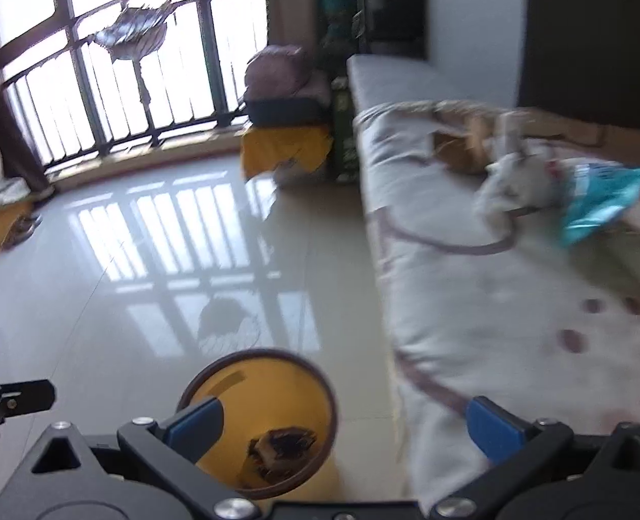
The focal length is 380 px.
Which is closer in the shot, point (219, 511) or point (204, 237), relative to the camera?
point (219, 511)

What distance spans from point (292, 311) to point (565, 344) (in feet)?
2.79

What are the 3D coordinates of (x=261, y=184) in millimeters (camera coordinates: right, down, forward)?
(-257, -334, 1636)

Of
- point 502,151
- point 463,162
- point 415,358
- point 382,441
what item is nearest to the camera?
point 415,358

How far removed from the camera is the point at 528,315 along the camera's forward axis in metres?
0.22

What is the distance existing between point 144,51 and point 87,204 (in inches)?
41.44

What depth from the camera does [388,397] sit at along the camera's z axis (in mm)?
768

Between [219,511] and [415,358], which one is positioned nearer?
[219,511]

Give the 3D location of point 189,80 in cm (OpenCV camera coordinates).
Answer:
(-71.6, -98.9, 182.1)

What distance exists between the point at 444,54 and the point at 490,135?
25.62 inches

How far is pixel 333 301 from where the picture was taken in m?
1.02

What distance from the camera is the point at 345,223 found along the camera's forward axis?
1311 millimetres

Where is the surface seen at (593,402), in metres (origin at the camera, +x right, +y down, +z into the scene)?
(0.156, 0.077, 0.164)

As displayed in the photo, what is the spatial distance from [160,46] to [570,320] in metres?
1.51

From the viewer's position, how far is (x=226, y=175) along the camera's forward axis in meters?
1.77

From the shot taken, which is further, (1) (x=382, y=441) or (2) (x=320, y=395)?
(1) (x=382, y=441)

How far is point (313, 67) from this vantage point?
5.093 ft

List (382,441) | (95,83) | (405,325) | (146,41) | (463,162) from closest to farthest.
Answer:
1. (405,325)
2. (463,162)
3. (382,441)
4. (146,41)
5. (95,83)

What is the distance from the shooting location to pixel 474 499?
0.05 metres

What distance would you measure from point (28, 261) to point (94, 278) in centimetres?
66.0

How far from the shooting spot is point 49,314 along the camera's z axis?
3.750 ft

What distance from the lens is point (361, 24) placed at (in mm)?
1089

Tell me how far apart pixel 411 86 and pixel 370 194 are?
48.6 centimetres
